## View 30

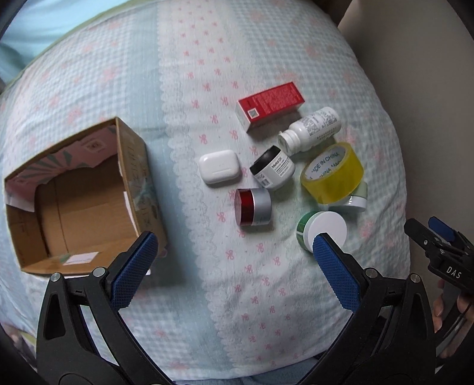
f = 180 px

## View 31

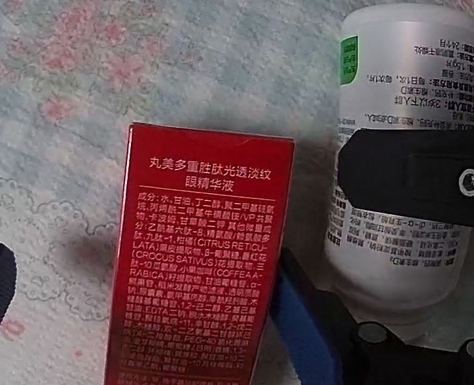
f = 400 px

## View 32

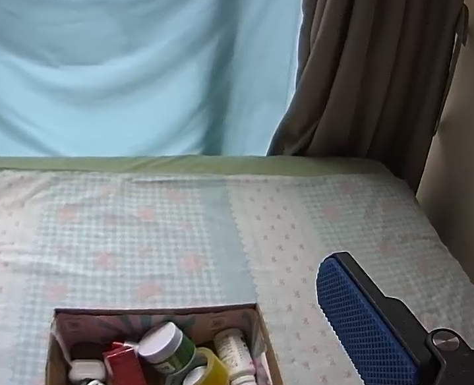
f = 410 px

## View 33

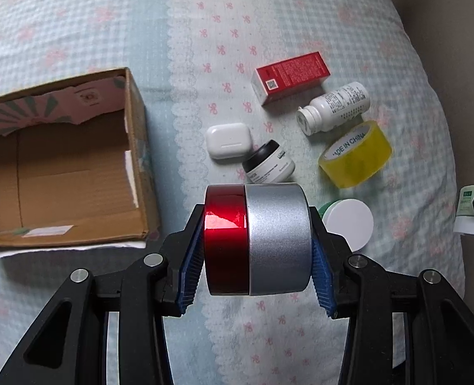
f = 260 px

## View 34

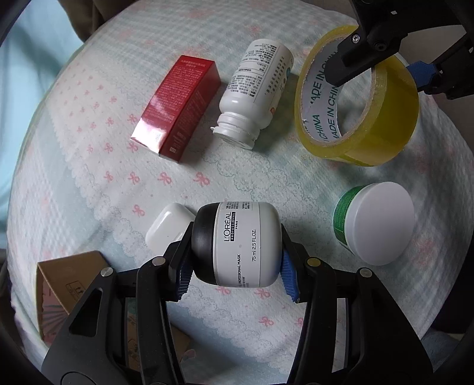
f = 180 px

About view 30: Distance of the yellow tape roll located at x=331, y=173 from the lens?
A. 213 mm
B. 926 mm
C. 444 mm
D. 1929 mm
A
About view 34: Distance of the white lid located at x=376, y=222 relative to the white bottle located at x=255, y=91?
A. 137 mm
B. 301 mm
A
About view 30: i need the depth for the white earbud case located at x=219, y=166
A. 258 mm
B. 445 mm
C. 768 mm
A
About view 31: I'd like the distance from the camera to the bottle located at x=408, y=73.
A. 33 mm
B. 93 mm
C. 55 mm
B
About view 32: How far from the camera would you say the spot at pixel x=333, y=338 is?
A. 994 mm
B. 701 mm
B
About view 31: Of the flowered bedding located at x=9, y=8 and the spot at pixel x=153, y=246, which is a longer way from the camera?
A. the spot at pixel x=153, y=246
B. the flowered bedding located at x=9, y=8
B
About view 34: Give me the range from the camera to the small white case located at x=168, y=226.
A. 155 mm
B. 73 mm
A
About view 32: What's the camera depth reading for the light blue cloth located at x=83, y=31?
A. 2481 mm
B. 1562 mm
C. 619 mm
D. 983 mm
D
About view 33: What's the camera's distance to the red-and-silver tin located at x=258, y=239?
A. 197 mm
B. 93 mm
B
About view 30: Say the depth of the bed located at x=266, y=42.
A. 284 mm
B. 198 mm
A
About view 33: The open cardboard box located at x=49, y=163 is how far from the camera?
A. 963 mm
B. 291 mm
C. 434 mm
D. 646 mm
B
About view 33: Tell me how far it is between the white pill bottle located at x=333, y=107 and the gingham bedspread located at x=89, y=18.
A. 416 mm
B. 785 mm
A
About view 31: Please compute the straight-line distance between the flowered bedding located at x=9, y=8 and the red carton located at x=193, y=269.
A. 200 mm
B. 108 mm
B
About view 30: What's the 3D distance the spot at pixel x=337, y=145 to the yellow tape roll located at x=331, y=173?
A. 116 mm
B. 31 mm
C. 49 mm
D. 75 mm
D
